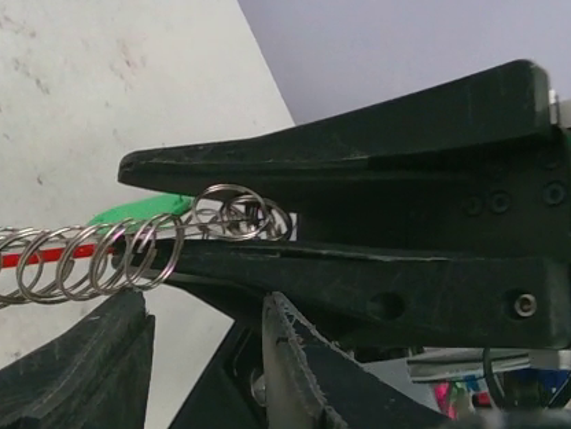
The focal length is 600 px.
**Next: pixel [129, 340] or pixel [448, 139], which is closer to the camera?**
Pixel [129, 340]

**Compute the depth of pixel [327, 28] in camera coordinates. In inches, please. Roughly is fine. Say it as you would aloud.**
Twenty-eight inches

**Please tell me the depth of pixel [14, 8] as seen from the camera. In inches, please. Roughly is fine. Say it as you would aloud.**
Fourteen inches

